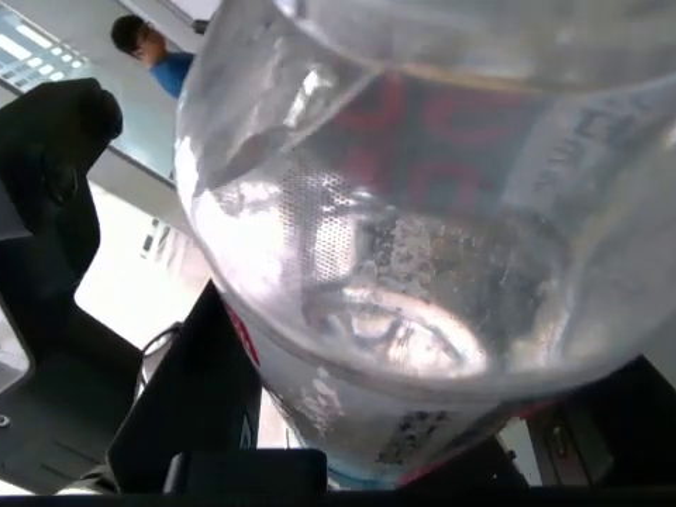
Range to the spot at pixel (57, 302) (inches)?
About 6.5 inches
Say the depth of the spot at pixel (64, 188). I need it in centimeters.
About 12.7 centimeters
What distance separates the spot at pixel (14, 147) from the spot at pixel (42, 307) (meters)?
About 0.070 meters
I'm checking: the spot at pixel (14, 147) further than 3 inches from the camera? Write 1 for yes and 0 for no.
1
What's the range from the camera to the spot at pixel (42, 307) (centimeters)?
About 16.0 centimeters
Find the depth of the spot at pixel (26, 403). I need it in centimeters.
About 17.4 centimeters
